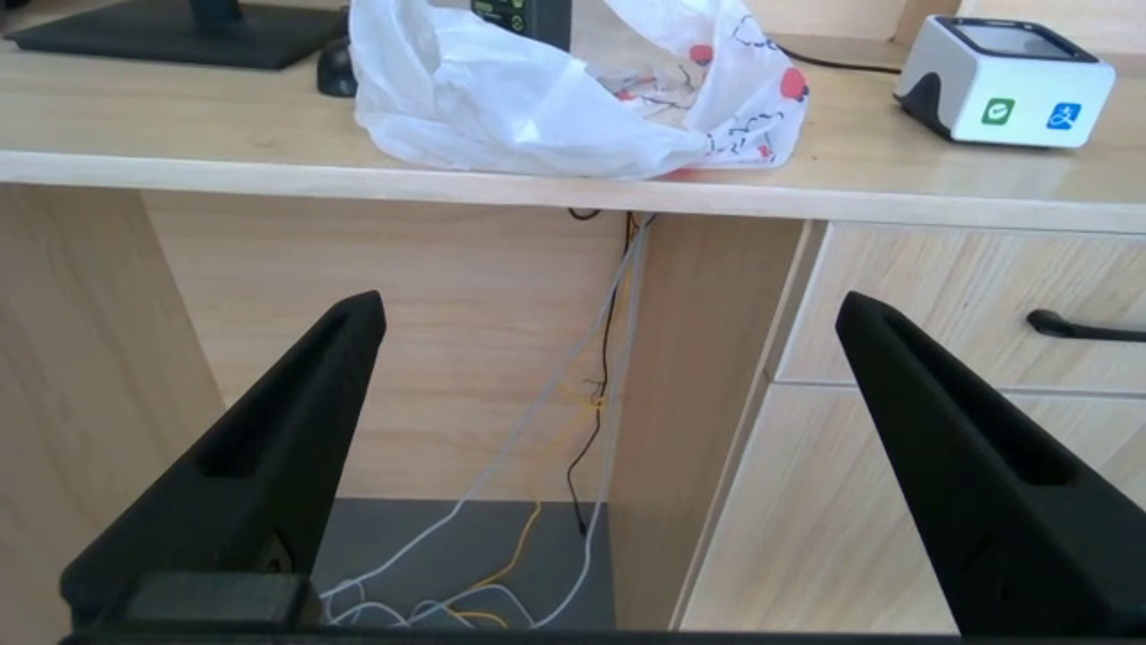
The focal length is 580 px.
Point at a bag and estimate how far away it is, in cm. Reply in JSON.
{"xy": [478, 99], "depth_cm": 23.8}
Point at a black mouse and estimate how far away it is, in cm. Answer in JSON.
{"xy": [335, 70], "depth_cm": 42.5}
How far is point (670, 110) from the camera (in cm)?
37.0
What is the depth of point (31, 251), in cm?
66.3
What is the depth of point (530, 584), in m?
1.092
